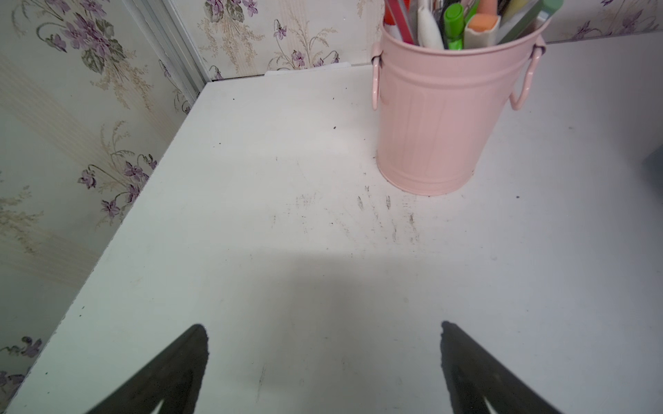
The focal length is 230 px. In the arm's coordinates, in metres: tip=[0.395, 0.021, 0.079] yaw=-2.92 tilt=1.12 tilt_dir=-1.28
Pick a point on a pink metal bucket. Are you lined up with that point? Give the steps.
Pink metal bucket: at (437, 118)
Where the gripper would land if lowered vertically: (343, 356)
Gap right in the image ≈ 0.074 m
Gap up in the image ≈ 0.116 m
Image right, in the arm's axes = (cos(yaw), sin(yaw)) = (cos(-2.92), sin(-2.92)) = (-0.976, -0.220)
Image up, in the arm's axes = (-sin(yaw), cos(yaw)) = (0.220, -0.976)
Move = gap right × image right + gap up × image up = 0.074 × (-0.976, -0.220) + 0.116 × (0.220, -0.976) = (-0.047, -0.129) m
Target = tip + move = (0.395, 0.021) + (-0.047, -0.129) = (0.348, -0.108) m
Length of the move = √((-0.047)² + (-0.129)²) = 0.137 m
Lined up (within 0.02 m)? 0.137 ≥ 0.02, so no
